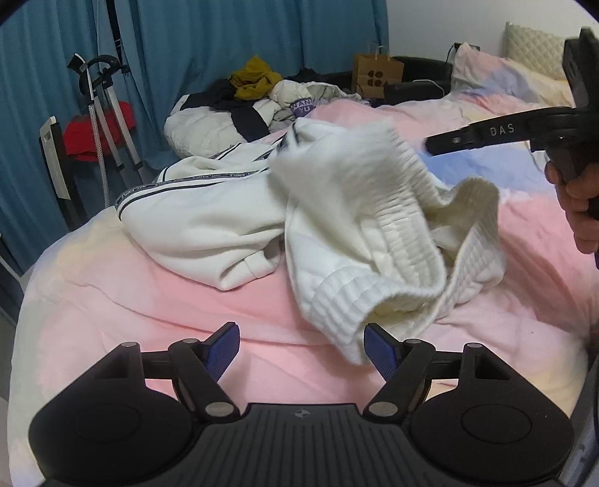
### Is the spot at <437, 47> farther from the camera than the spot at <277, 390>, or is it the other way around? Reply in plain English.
The spot at <437, 47> lies farther out.

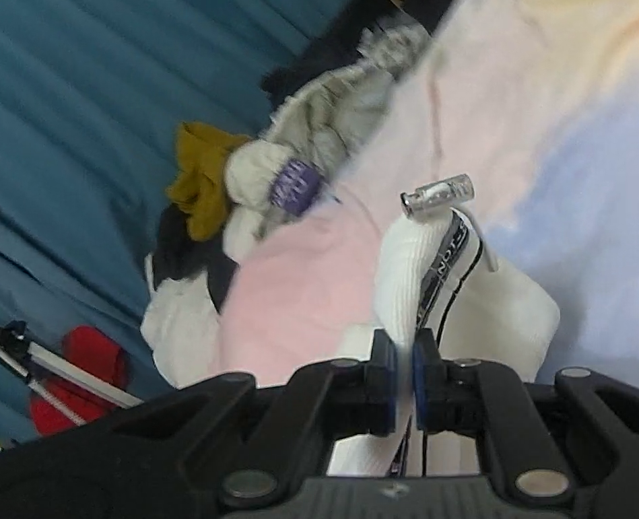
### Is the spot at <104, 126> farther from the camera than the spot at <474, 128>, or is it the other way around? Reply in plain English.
The spot at <104, 126> lies farther out.

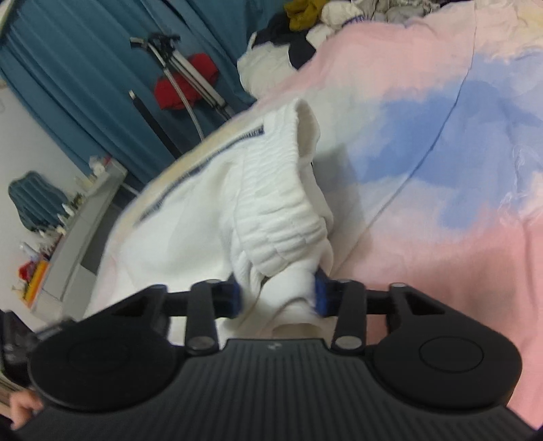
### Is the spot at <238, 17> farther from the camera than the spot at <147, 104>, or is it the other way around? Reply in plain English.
The spot at <147, 104> lies farther out.

